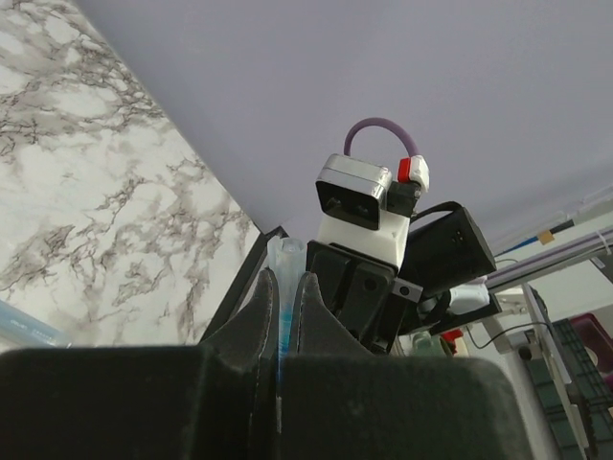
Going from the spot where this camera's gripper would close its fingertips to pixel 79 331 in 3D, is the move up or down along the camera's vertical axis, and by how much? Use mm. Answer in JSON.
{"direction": "down", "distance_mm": 78}

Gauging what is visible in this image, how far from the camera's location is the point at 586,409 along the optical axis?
1.868 ft

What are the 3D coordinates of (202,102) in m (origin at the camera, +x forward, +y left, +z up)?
(0.678, 0.193, 0.240)

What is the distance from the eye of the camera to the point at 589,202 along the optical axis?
0.715 metres

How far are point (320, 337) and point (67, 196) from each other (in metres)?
0.449

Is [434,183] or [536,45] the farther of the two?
[434,183]

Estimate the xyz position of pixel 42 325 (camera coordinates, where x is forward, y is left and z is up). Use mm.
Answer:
(337, 242, -82)

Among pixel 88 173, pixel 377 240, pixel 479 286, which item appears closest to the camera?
pixel 377 240

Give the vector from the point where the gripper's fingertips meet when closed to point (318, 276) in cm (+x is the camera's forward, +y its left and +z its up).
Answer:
(8.4, -1.2, -0.7)

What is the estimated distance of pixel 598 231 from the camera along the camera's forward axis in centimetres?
64.1

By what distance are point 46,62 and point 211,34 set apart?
0.252 m

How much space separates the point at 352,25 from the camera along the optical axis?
591 mm

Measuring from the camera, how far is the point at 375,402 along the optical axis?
31mm

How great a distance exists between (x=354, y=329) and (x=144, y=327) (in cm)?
31.3

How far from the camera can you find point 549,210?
0.735 metres

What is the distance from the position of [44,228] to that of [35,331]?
4.55 inches

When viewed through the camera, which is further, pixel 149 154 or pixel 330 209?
pixel 149 154

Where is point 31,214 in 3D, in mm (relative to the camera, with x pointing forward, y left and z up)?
(384, 288, 21)

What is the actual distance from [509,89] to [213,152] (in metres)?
0.536

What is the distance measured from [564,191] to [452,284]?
57.2 cm

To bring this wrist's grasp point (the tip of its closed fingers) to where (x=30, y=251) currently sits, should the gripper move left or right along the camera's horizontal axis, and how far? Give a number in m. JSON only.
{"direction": "left", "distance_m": 0.271}

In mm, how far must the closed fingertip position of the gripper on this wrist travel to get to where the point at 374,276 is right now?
85

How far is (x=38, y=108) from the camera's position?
1.463ft

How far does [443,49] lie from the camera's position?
0.595m

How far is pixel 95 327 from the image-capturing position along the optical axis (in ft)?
1.276

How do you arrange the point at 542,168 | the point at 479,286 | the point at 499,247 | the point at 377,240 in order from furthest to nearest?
1. the point at 499,247
2. the point at 542,168
3. the point at 479,286
4. the point at 377,240

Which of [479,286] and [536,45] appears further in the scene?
[536,45]
